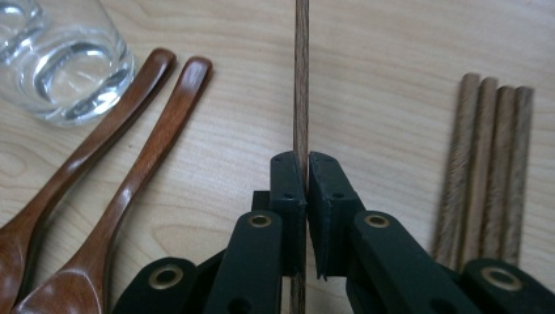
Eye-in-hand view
Tell me if the spoons @ [132, 183] is beyond 12 in from the camera. Yes or no?
no

Tell me if the spot at pixel [368, 51] is beyond 20 in from the camera. Yes or no?
no

Tell me if the spot at pixel [529, 206] is beyond 2 in from the camera. Yes or no?
yes

Tell me if the spot at pixel [198, 54] is beyond 4.2 in from the camera. Yes or no?
yes

Tell me if the spot at pixel [83, 132] is beyond 10 in from the camera. Yes or no?
no

Tell me if the spot at pixel [412, 34] is beyond 13 in from the camera. Yes or no?
no

